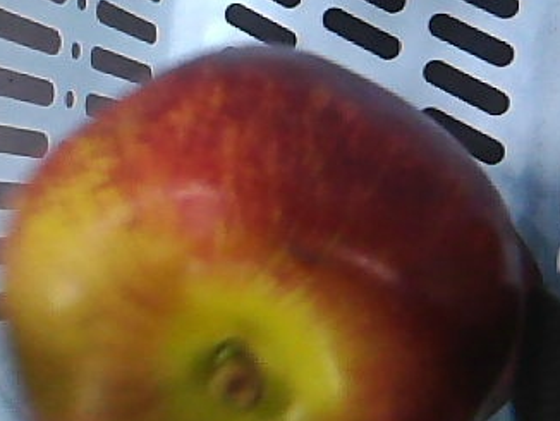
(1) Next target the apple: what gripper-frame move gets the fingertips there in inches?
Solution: 0.1in right, 0.5in up and 0.3in back
